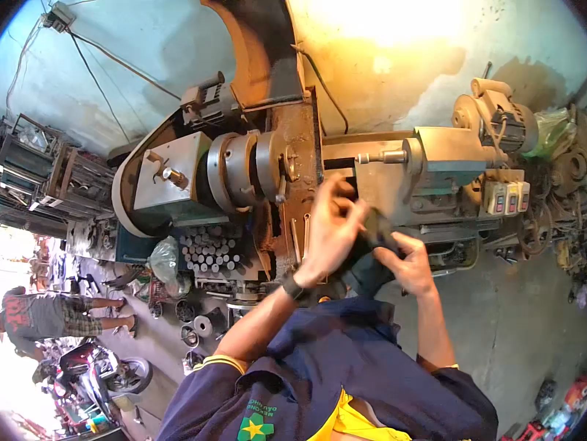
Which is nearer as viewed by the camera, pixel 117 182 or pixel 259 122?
pixel 117 182

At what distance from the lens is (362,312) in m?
0.462

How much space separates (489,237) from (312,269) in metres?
1.312

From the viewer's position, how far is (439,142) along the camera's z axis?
35.3 centimetres

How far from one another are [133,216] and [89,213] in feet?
2.852

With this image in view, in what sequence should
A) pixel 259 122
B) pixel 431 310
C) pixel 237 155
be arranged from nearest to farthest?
pixel 431 310, pixel 237 155, pixel 259 122

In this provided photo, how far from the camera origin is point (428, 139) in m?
0.361

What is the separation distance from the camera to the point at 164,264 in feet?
3.219

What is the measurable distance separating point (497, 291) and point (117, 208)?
6.507 ft

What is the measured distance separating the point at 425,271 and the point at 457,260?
1.018m

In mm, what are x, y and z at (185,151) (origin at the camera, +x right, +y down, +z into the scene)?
(-244, -155, 452)

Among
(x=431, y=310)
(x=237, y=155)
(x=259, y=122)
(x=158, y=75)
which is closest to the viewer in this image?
(x=431, y=310)

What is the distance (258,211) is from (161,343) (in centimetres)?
191.8

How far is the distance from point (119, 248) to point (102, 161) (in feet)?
3.859

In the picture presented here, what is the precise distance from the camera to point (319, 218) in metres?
0.307

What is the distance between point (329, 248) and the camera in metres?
0.292

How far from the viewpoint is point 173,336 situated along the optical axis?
5.249 feet

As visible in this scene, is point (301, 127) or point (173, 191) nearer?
point (173, 191)

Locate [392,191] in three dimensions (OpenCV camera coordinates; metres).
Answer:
(0.291, -0.085, 0.616)

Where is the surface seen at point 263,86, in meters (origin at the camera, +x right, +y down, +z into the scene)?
(-0.084, -0.373, 0.546)

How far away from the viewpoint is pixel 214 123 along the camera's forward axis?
0.659 meters

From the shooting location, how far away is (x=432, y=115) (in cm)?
97.5

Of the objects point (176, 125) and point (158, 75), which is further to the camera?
point (158, 75)
